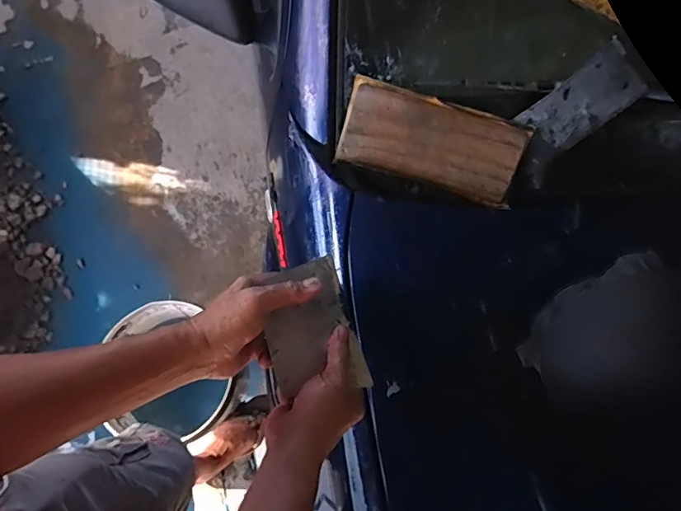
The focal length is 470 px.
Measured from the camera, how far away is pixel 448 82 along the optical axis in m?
0.589

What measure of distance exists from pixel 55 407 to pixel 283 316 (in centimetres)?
20.3

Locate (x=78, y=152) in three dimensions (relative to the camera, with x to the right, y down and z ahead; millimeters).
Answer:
(-1190, -467, 2149)

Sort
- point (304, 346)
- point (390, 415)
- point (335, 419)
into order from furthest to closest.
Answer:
point (390, 415)
point (304, 346)
point (335, 419)

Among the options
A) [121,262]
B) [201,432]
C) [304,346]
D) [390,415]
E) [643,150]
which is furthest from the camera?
[121,262]

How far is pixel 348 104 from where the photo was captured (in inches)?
24.51

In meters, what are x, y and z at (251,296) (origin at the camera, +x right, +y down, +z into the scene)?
(-0.081, 0.037, 0.427)

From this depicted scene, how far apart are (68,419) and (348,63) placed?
49.5 centimetres

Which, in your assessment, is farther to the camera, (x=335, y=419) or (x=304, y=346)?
(x=304, y=346)

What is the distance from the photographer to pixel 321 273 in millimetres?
514

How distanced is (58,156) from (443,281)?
2.166m

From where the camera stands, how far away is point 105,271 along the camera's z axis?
79.35 inches

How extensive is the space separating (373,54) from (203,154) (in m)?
1.701

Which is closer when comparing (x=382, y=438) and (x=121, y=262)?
(x=382, y=438)

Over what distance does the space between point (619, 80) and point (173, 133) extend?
6.510 feet

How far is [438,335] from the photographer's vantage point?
56.1 centimetres

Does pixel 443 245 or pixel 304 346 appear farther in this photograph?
pixel 443 245

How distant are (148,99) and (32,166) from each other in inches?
23.60

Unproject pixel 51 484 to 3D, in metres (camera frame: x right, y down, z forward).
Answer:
(-0.326, 0.258, 0.532)

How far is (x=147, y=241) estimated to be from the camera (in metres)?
2.031

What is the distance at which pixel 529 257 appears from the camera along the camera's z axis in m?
0.570

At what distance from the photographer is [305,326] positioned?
0.480 meters

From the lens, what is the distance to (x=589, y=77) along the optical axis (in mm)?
576
